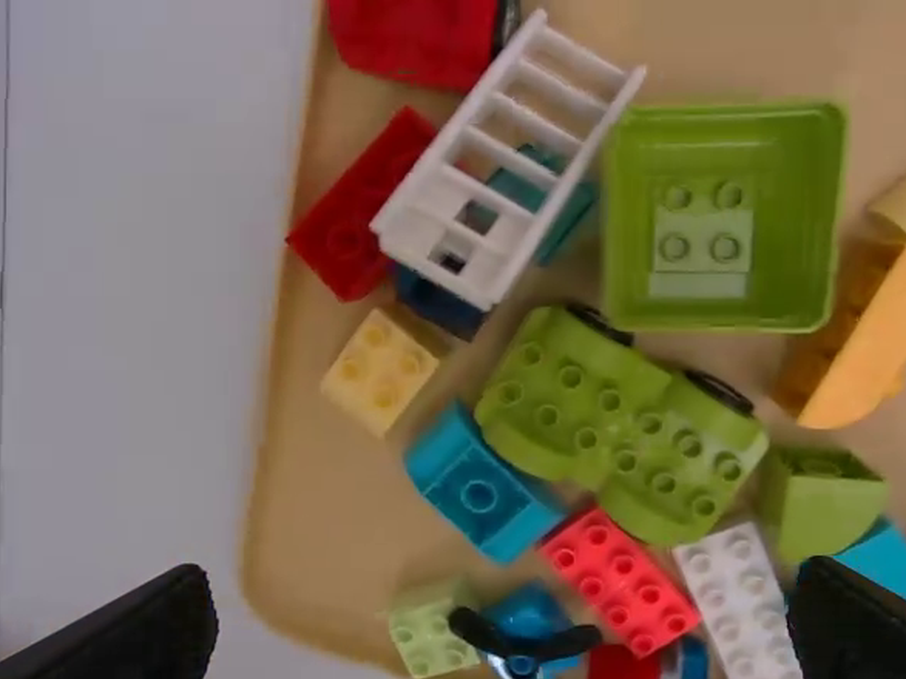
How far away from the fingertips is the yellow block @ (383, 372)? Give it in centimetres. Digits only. 13.6
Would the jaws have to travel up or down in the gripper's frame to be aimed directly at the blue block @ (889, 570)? down
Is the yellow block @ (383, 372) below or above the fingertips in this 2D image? above
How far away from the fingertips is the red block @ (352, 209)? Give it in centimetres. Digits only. 15.6
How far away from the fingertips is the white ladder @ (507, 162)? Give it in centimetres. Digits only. 12.6
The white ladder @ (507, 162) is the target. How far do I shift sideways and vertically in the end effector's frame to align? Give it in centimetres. right: 0.1 and up: 5.1
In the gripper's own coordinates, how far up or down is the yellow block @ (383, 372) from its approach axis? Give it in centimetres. down: 2.3
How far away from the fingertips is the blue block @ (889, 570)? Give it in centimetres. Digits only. 17.7
